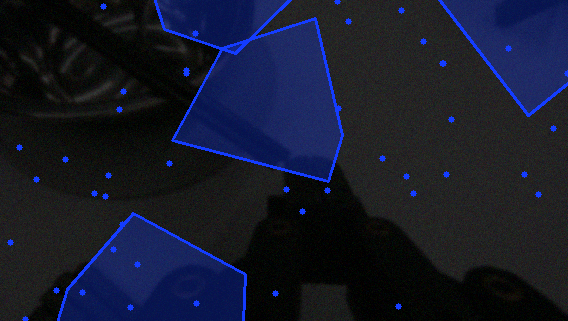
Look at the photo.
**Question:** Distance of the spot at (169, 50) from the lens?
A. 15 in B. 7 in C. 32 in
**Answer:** B

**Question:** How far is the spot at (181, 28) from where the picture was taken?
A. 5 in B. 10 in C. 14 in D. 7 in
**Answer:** D

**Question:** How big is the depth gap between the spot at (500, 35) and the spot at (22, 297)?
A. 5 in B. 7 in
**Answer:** A

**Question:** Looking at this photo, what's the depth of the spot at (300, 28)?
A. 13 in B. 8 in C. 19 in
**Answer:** B

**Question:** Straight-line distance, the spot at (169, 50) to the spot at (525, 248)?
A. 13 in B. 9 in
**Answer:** B

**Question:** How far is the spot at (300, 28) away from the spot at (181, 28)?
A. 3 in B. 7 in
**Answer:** A

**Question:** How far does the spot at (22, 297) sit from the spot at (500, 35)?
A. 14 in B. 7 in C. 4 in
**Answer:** A

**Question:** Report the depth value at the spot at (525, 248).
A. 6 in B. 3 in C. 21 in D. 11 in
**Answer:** A

